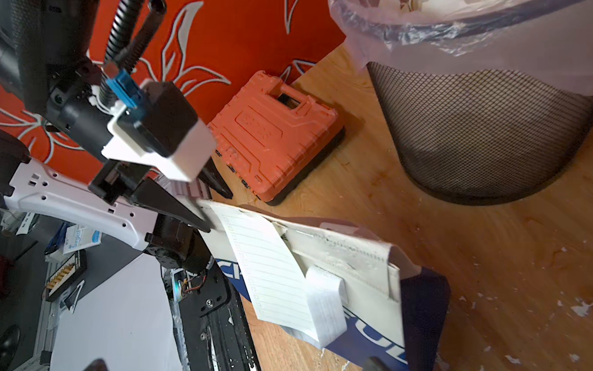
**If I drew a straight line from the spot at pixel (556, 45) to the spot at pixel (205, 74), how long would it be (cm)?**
58 cm

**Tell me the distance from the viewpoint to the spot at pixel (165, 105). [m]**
0.15 m

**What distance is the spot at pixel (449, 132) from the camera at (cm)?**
33 cm

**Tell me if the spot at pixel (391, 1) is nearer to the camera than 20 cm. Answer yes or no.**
no

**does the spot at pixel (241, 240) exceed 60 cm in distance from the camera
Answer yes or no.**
no

